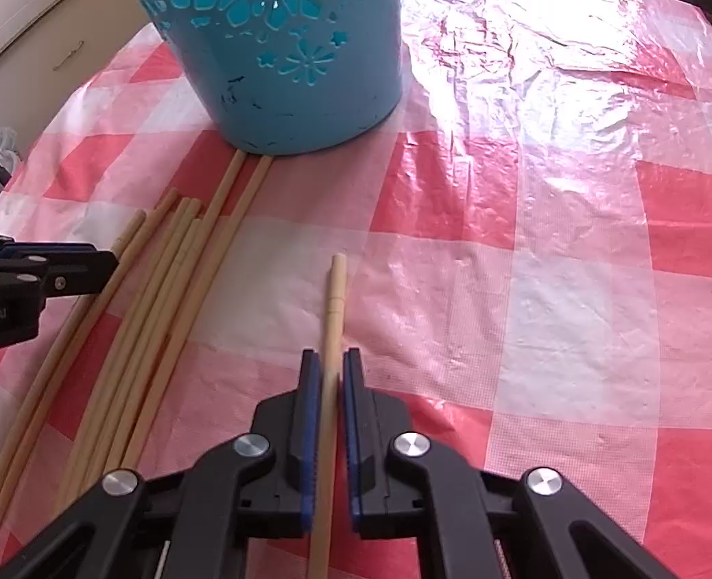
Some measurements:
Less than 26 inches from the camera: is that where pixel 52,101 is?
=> No
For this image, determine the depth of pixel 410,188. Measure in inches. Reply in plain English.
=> Approximately 6.3 inches.
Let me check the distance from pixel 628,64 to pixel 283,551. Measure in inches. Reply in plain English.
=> Best guess: 10.8 inches.
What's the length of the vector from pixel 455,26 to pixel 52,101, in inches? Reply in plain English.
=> Around 48.1 inches.
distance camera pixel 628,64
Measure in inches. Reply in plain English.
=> I'd estimate 6.9 inches.
